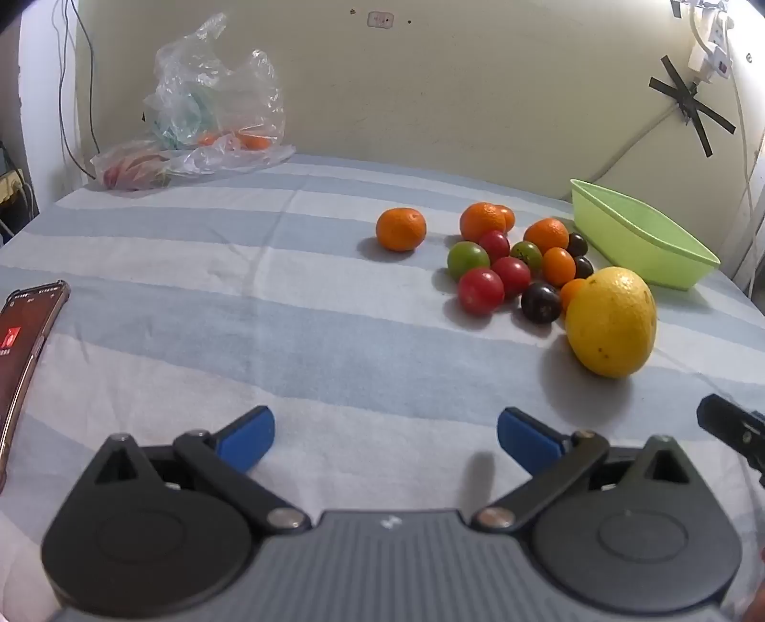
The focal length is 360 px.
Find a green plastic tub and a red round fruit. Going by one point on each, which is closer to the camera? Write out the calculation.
Green plastic tub: pixel (633, 234), depth: about 27.4 cm
Red round fruit: pixel (479, 290), depth: about 21.2 cm
Depths: 21.2 < 27.4
Answer: red round fruit
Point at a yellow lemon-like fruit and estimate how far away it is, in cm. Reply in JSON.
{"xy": [612, 314], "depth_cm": 17.0}
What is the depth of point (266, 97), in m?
0.39
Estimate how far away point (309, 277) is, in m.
0.23
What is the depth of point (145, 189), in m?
0.33
